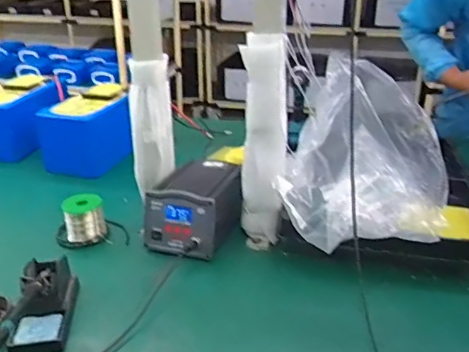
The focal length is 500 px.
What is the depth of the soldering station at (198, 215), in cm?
89.5
